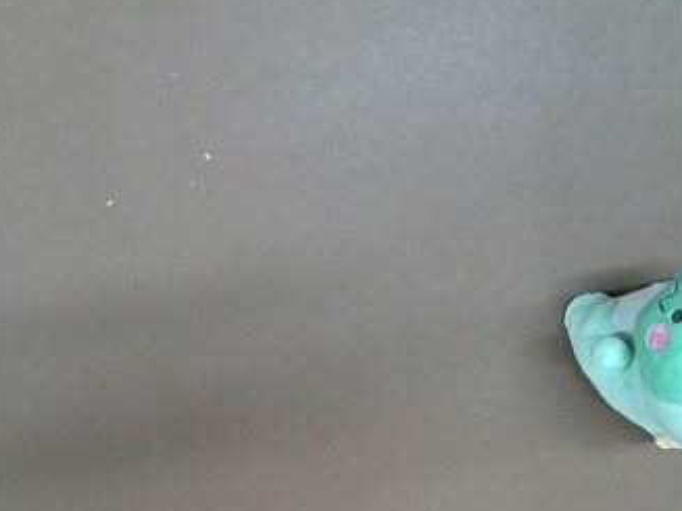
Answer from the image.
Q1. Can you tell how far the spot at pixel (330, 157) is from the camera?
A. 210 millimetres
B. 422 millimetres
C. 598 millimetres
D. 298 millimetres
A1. C

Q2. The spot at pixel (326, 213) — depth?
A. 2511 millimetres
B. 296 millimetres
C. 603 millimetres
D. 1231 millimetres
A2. C

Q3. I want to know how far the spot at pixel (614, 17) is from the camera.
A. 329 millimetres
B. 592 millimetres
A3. B

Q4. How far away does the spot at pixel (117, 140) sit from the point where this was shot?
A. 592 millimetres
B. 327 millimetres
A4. A

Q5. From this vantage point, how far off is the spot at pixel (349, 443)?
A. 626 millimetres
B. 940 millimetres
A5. A

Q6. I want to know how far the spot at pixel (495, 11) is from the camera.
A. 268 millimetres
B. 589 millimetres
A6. B

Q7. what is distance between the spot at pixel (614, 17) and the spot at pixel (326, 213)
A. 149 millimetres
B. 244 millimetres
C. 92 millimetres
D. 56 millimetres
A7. B

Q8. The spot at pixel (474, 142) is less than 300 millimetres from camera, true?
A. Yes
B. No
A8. B

